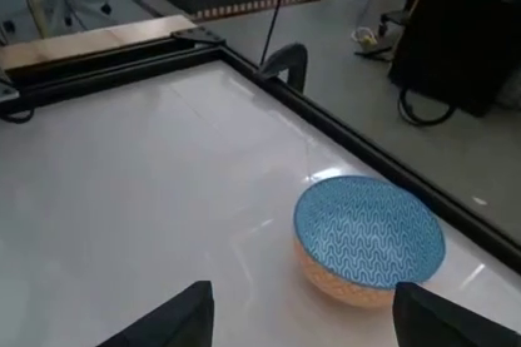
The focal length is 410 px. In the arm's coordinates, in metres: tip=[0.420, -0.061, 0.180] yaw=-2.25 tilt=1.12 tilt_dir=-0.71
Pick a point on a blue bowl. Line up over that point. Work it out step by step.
Blue bowl: at (370, 238)
Where the gripper would land: below the picture
Gap right in the picture: about 0.091 m
Gap up in the picture: about 0.172 m
Picture right, in the arm's axes = (cos(yaw), sin(yaw)) = (cos(-2.25), sin(-2.25)) = (-0.628, -0.778)
Picture up, in the arm's axes = (-sin(yaw), cos(yaw)) = (0.778, -0.628)
Move = gap right * picture right + gap up * picture up = 0.091 * (-0.628, -0.778) + 0.172 * (0.778, -0.628) = (0.077, -0.179) m
New position = tip + move = (0.420, -0.061) + (0.077, -0.179) = (0.497, -0.240) m
Distance to move = sqrt(0.077^2 + (-0.179)^2) = 0.195 m
Lined up already (within 0.02 m)? 0.195 >= 0.02, so no
